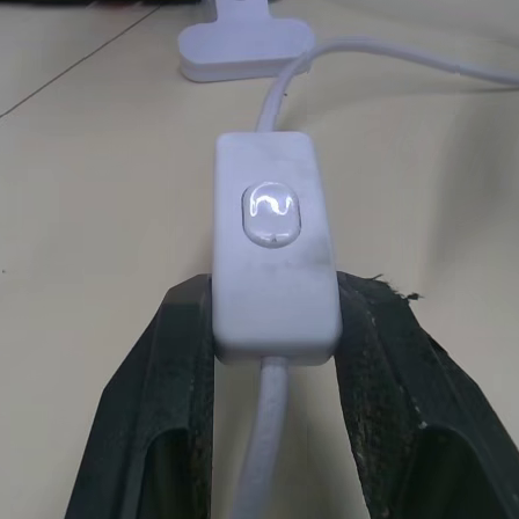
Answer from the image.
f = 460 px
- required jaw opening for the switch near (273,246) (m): 0.02
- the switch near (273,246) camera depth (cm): 9
